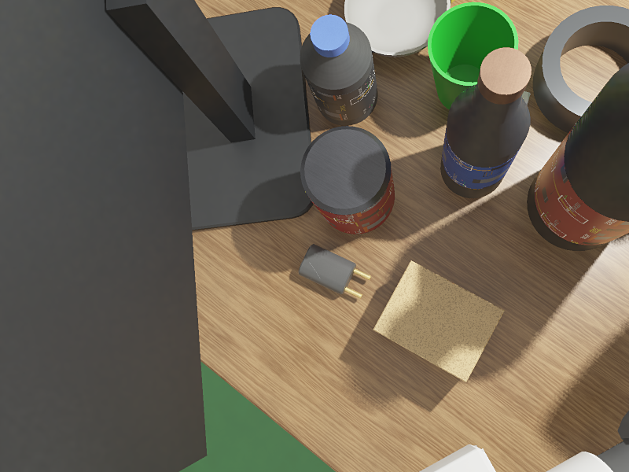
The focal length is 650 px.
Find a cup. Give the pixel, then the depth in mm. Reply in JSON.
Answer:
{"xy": [466, 46], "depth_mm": 603}

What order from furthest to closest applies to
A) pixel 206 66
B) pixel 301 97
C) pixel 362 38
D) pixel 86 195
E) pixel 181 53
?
pixel 301 97, pixel 362 38, pixel 206 66, pixel 181 53, pixel 86 195

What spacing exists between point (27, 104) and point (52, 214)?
50 millimetres

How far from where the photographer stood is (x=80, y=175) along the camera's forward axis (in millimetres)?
335

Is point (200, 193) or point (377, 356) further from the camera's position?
point (200, 193)

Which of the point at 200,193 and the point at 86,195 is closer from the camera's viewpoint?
the point at 86,195

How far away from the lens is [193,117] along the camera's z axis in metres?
0.662

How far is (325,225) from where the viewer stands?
63.5 centimetres

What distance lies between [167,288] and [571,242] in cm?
34.4

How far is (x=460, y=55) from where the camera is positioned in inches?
24.35

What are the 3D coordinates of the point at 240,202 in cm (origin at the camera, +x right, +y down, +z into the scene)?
(-7.3, -3.3, 64.1)

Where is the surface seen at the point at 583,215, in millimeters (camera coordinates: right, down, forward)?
(195, -15, 475)

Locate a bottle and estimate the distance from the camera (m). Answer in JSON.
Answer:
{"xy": [487, 126], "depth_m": 0.450}

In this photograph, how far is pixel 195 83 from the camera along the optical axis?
504mm

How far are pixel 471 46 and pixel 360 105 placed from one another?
0.115 m

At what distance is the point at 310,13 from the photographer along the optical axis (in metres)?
0.671

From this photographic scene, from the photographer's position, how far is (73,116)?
1.098 feet

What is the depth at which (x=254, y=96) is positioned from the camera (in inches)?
25.81

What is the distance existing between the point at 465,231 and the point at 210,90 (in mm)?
268
